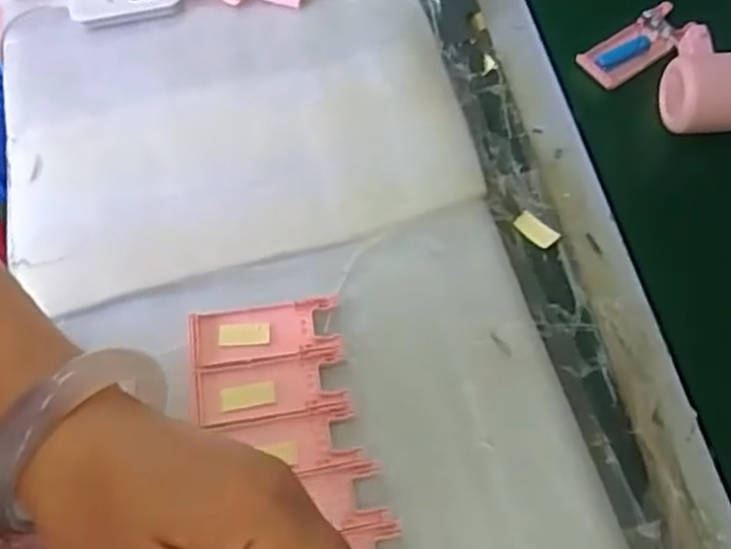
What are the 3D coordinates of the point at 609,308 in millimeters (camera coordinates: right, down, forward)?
(166, 23, 509)

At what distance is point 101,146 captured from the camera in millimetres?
580

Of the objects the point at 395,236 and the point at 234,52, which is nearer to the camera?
the point at 395,236

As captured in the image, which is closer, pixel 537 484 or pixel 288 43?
pixel 537 484

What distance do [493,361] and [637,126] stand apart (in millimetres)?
256

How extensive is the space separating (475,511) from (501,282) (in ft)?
0.510

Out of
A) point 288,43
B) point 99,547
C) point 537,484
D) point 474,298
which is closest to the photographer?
point 99,547

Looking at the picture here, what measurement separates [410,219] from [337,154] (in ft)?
0.270

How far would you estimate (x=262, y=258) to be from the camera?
1.772ft

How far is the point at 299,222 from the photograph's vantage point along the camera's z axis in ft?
1.821

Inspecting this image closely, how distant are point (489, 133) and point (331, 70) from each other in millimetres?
138

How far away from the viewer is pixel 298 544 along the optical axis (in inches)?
8.65

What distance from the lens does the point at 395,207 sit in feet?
1.811

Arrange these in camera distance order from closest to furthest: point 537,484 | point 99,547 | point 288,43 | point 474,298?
point 99,547
point 537,484
point 474,298
point 288,43

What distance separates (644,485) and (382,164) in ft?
0.943

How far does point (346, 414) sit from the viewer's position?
0.486 meters

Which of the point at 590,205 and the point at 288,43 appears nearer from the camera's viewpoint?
the point at 590,205

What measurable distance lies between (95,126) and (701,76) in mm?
464

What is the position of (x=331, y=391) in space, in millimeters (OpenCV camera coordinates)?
(-23, 77, 491)

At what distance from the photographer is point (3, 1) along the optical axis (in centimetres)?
65.1

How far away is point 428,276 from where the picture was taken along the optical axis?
53.1 cm

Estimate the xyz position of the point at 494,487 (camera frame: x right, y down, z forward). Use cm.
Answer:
(8.2, 13.6, 47.7)

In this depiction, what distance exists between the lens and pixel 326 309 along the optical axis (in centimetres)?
52.3
